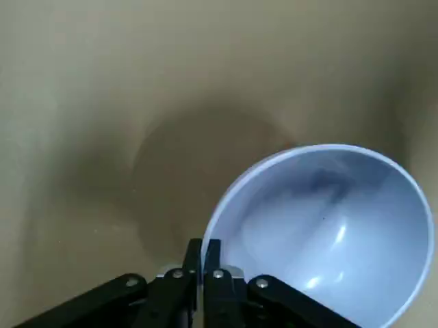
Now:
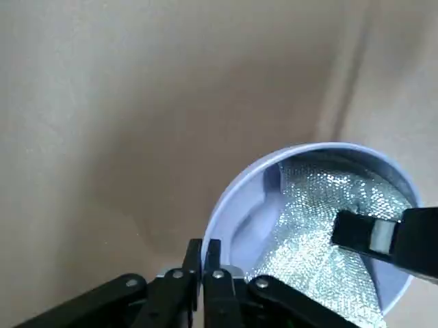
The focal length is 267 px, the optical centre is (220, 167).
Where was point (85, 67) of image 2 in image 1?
[37, 51]
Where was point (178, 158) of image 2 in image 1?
[140, 149]
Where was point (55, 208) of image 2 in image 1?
[2, 205]
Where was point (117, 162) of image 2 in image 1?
[73, 154]
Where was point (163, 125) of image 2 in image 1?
[123, 114]
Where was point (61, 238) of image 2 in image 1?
[10, 239]
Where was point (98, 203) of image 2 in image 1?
[52, 199]
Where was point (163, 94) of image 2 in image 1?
[122, 82]
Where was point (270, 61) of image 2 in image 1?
[232, 50]
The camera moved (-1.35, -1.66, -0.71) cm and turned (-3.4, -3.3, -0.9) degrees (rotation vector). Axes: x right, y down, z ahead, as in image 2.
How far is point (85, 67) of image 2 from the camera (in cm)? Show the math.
Same point in image 1: (37, 51)
Lens distortion: small
With the camera's turn undone = (37, 51) rotated by (3.4, 3.3, 0.9) degrees = (56, 34)
Shift in y = 34 - 67 = -33 px
Pixels from centre = 34 - 167 = -133 px
Depth = (focal length * move down - pixels from centre * move ahead) / shift = (267 * (-1.66) - (-133) * (-0.71)) / (-33) = (-443.22 - 94.43) / (-33) = -537.65 / (-33) = 16.3 cm
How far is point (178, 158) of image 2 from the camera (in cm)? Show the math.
Same point in image 1: (140, 149)
Lens distortion: small
With the camera's turn undone = (140, 149) rotated by (3.4, 3.3, 0.9) degrees = (156, 132)
Shift in y = 132 - 158 = -26 px
Pixels from centre = 132 - 167 = -35 px
Depth = (focal length * move down - pixels from centre * move ahead) / shift = (267 * (-1.66) - (-35) * (-0.71)) / (-26) = (-443.22 - 24.85) / (-26) = -468.07 / (-26) = 18.0 cm
